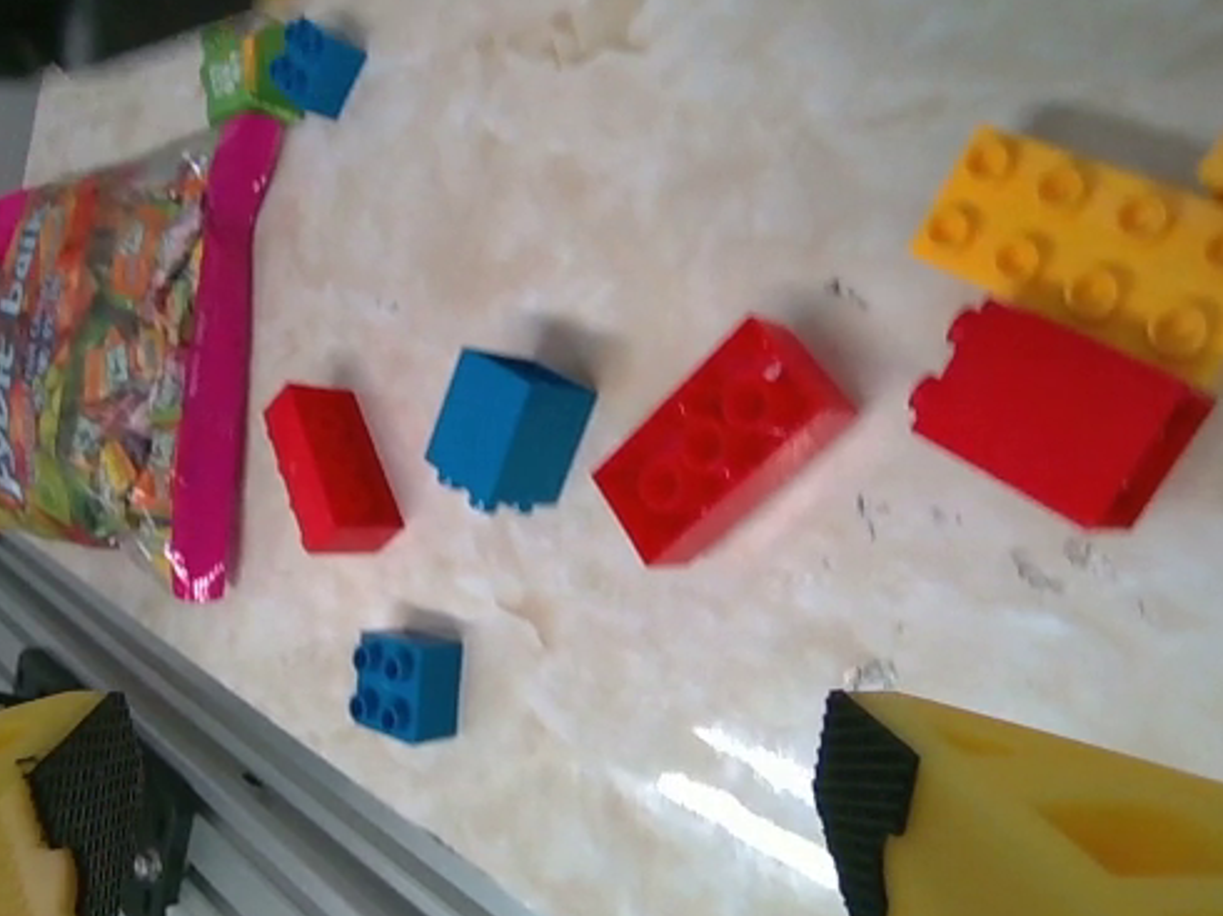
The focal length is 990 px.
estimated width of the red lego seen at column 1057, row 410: 3.1 cm
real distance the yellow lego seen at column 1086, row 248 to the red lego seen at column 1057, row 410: 3.5 cm
